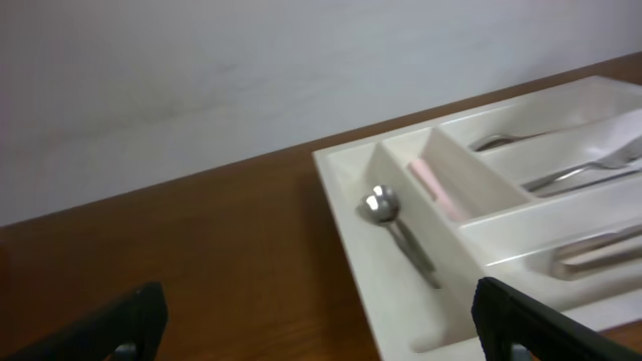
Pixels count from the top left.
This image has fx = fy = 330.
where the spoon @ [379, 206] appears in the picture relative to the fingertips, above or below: above
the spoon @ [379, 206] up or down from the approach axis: down
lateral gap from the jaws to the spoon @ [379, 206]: 6.7 centimetres right
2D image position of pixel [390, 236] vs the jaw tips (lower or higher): higher
